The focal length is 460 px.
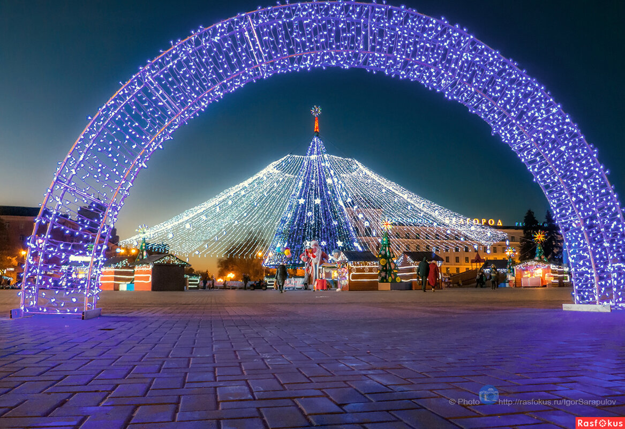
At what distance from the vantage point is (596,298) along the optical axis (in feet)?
29.1

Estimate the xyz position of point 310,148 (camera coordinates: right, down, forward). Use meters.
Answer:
(-0.12, -4.85, 34.06)

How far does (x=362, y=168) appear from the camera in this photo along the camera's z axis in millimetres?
27953

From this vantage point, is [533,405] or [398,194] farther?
[398,194]

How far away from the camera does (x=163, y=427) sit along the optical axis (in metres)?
2.12

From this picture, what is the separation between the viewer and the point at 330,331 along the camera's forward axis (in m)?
5.82

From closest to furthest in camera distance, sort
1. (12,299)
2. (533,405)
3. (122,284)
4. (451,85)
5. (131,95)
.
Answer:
(533,405) < (131,95) < (451,85) < (12,299) < (122,284)

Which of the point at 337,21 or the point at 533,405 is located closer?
the point at 533,405

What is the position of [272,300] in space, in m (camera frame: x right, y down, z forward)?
(-1.26, 2.72, 14.66)

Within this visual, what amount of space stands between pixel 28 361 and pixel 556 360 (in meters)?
4.21

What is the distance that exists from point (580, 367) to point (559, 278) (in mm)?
40769

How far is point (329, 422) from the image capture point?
7.12 feet

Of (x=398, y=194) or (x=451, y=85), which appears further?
(x=398, y=194)

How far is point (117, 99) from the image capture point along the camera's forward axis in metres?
7.82

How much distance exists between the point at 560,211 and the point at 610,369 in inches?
263

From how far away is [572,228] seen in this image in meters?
9.21

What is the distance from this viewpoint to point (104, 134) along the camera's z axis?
7723mm

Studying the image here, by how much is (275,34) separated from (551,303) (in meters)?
9.37

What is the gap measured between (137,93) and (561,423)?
7.66m

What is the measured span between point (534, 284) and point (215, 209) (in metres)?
26.7

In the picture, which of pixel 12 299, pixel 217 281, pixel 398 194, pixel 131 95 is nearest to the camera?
pixel 131 95

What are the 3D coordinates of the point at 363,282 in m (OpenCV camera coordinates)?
(3.02, 4.04, 27.45)

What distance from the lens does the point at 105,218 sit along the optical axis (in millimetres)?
7812
